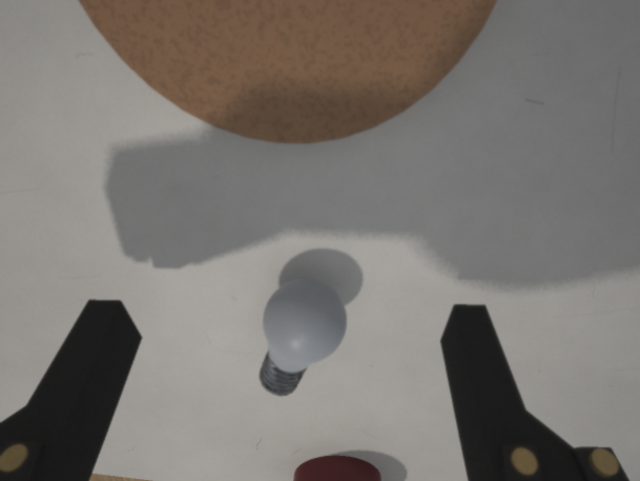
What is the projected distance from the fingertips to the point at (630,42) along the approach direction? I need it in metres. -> about 0.032 m
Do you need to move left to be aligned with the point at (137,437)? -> yes
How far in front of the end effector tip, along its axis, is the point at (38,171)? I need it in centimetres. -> about 2.9 cm
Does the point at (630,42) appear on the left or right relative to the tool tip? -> right
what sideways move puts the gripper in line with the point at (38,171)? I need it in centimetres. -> 6.8 cm to the left
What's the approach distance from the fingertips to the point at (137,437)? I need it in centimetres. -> about 0.6 cm
